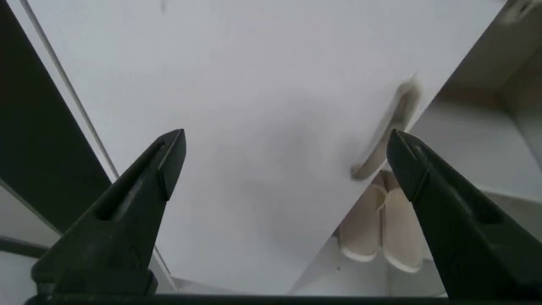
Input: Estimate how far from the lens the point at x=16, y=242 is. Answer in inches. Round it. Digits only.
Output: 19
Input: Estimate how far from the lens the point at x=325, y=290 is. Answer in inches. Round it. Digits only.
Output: 27
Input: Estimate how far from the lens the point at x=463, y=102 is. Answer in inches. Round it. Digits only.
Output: 18
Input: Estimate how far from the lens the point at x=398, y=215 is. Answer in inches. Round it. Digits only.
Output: 22
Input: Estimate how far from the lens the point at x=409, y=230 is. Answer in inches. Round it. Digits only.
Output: 21
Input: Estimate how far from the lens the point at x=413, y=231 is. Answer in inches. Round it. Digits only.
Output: 21
